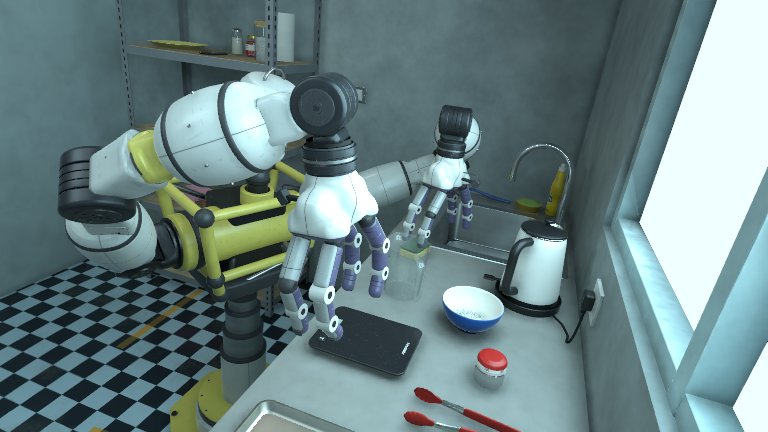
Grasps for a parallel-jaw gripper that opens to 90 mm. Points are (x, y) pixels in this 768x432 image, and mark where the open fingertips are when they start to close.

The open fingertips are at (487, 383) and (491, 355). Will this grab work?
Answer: Yes

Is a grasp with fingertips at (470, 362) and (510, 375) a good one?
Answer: Yes

